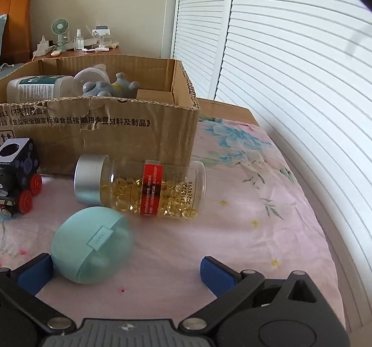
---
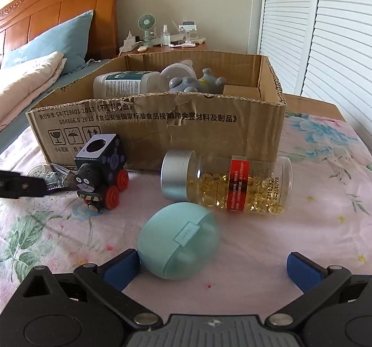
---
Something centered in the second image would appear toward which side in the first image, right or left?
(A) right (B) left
B
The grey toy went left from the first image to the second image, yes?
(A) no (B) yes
A
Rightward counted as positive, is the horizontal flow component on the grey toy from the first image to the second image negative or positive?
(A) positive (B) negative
A
